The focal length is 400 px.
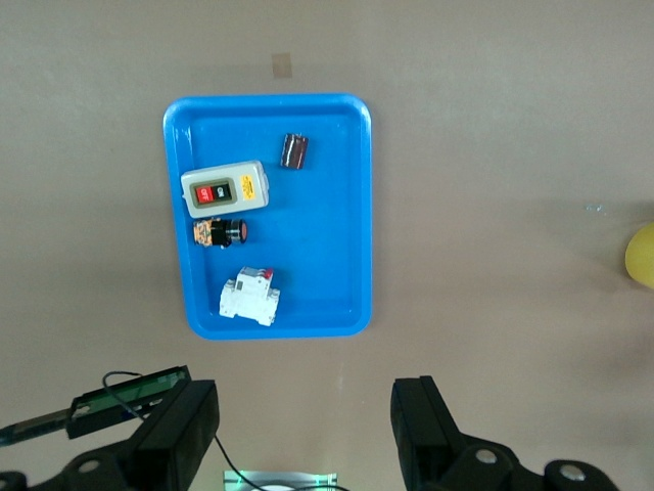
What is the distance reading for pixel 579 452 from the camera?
67.8cm

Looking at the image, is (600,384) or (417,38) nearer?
(417,38)

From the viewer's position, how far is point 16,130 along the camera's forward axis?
1.700 ft

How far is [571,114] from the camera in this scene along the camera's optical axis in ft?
1.735

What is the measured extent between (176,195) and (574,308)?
0.606m

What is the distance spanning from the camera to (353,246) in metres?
0.565

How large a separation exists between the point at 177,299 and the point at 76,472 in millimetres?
518

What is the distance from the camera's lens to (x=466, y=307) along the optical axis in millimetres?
600

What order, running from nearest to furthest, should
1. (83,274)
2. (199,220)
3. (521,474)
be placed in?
(521,474) < (199,220) < (83,274)

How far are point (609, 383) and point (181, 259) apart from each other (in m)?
0.699

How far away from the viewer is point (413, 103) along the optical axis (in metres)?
0.521

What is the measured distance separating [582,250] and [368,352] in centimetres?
35.4

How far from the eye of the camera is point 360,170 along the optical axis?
518 mm

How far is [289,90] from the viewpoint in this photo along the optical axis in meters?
0.513

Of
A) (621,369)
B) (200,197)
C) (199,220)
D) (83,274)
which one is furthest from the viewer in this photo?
(621,369)

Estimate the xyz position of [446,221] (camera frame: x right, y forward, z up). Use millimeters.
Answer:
(165, 565, 41)

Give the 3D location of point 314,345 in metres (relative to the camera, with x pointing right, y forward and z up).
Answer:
(-0.025, 0.611, -0.147)

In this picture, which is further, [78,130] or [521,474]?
[78,130]

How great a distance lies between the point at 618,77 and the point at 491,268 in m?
0.300

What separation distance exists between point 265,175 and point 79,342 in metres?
0.389

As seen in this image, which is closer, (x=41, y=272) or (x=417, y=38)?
(x=417, y=38)

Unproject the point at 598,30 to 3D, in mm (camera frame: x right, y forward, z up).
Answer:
(343, 502, 281)

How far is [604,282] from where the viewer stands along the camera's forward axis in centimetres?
59.5
